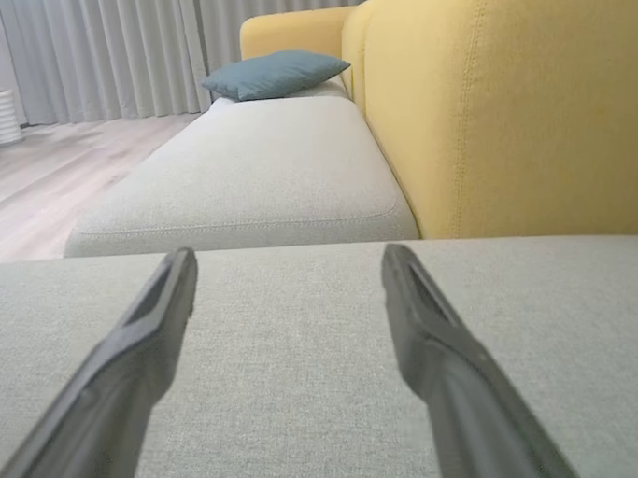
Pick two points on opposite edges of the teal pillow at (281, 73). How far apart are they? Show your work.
Actual span ≈ 51.9 cm
Endpoints: (212, 90), (340, 59)
Span in the image = √((340 − 212)² + (90 − 59)²) = 132 px
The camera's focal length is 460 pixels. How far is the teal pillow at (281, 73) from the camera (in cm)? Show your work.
Distance from the camera = focal length × actual span ÷ span in the image = 460 × 51.9 ÷ 132 = 180.9 cm
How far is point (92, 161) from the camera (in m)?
2.560
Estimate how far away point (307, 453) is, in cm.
25.2
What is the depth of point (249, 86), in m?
1.694
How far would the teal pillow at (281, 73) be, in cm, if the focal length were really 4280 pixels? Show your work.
Distance from the camera = focal length × actual span ÷ span in the image = 4280 × 51.9 ÷ 132 = 1682.8 cm
